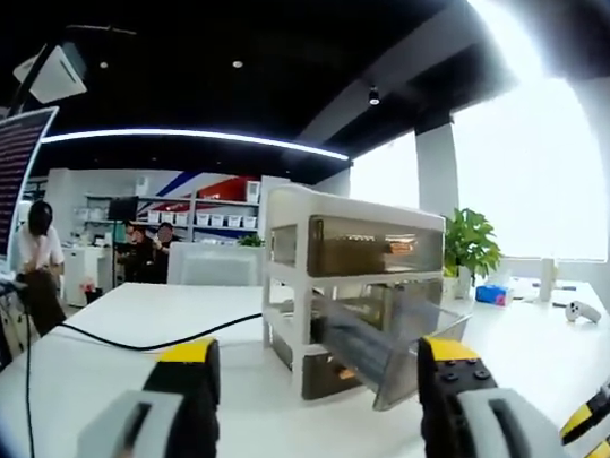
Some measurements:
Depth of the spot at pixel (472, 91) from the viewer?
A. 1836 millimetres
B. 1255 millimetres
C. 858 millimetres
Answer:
A
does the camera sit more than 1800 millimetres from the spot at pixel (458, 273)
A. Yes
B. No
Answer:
B
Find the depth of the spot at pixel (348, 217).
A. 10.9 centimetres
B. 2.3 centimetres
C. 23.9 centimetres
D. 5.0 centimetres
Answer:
C
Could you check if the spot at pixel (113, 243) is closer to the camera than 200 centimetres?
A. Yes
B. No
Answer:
B
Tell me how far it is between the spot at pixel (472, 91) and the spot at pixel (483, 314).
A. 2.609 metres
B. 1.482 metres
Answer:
A
